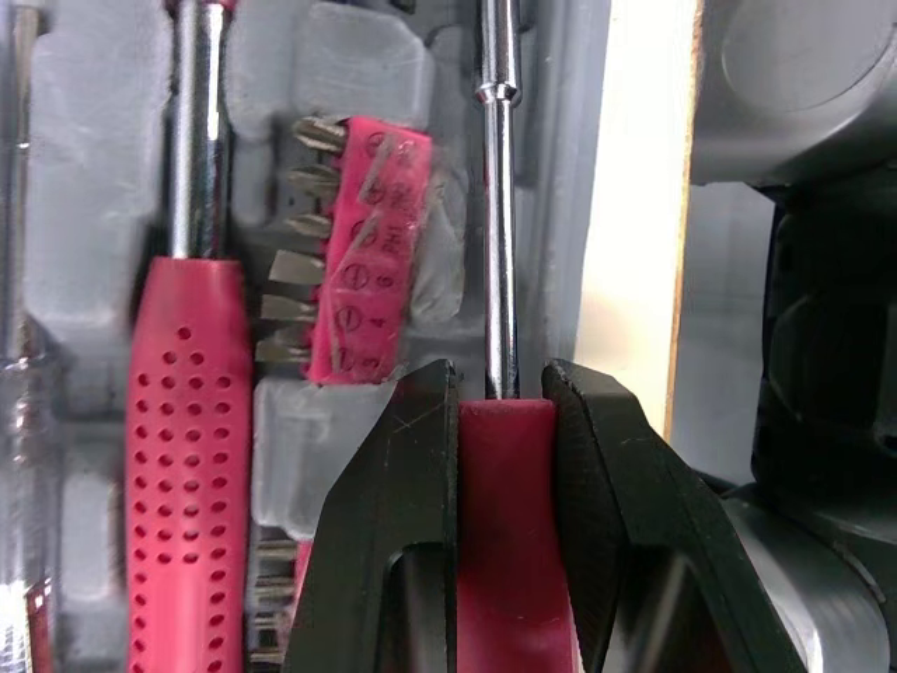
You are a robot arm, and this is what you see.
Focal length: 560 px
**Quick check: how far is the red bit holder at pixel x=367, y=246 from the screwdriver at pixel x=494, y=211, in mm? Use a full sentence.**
Going straight from the red bit holder at pixel x=367, y=246 to the screwdriver at pixel x=494, y=211 covers 24 mm.

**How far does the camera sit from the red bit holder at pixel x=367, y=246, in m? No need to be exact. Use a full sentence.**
The red bit holder at pixel x=367, y=246 sits 0.10 m from the camera.

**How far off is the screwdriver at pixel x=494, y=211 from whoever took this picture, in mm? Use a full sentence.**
Along the camera's viewing axis, the screwdriver at pixel x=494, y=211 is 102 mm out.

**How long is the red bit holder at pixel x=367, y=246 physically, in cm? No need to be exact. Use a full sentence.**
Tip to tip, the red bit holder at pixel x=367, y=246 measures about 5 cm.

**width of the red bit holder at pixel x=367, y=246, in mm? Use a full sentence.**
The width across the red bit holder at pixel x=367, y=246 works out to 16 mm.

